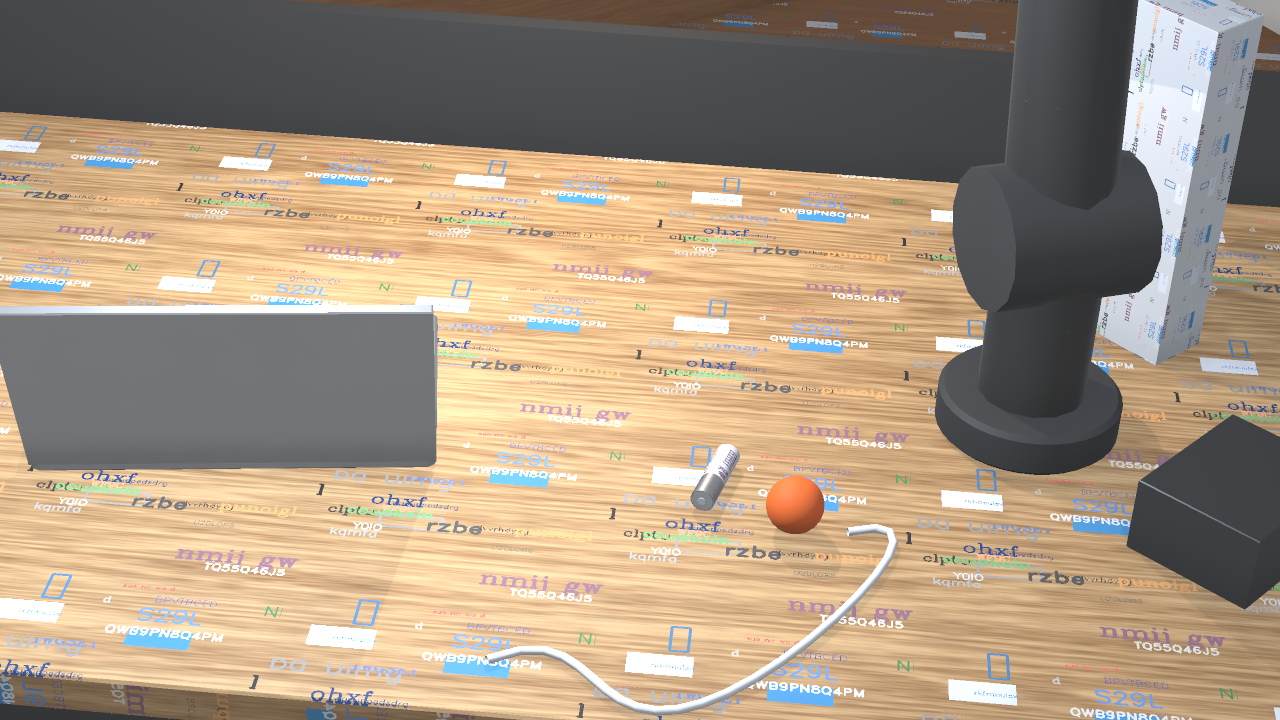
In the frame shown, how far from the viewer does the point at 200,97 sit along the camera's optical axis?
2.218 meters

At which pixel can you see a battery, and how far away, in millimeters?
(715, 477), 1731 millimeters

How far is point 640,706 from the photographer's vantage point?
1532 mm

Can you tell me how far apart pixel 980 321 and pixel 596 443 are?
0.377 m

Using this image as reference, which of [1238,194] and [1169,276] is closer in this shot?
[1169,276]

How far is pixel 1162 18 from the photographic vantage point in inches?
70.42

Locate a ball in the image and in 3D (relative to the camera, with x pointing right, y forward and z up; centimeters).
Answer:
(795, 504), at (11.2, 167.8, -10.4)

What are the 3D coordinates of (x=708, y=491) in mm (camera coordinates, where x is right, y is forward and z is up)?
(51, 1716, -97)

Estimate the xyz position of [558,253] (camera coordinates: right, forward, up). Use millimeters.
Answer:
(-71, 2033, 93)

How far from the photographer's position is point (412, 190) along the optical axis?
83.37 inches

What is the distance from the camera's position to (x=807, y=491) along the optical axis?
1.683 metres

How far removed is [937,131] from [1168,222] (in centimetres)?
36.3

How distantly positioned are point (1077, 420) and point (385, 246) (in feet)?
2.061

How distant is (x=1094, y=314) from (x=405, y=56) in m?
0.746

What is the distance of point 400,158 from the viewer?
2.168 m

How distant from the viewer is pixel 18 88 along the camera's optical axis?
2.230 meters

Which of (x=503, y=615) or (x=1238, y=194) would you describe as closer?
(x=503, y=615)

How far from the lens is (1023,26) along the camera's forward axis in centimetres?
165.4
